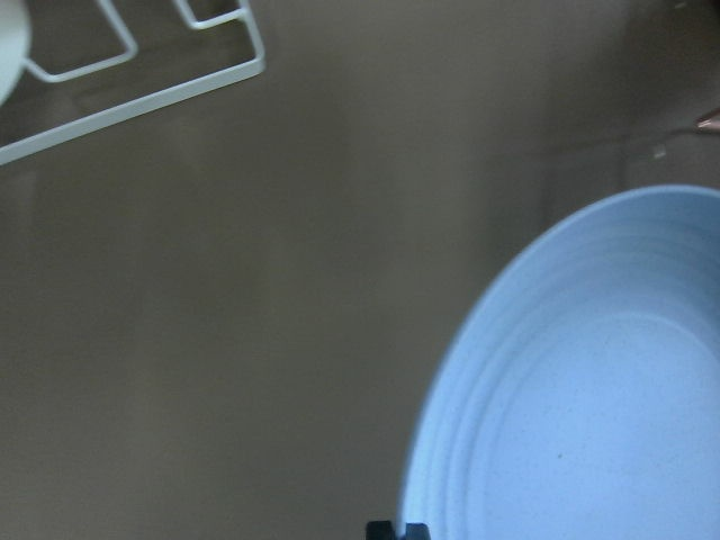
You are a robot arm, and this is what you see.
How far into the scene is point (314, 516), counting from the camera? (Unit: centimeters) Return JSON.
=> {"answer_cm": 25.5}
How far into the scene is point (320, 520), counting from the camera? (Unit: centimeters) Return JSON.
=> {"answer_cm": 25.6}
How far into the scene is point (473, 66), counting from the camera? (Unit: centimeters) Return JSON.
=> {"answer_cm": 28.0}
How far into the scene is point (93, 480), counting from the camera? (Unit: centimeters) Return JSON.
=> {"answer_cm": 24.6}
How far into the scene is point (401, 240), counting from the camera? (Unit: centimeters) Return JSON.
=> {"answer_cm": 27.1}
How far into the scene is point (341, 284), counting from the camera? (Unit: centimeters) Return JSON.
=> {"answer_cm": 26.6}
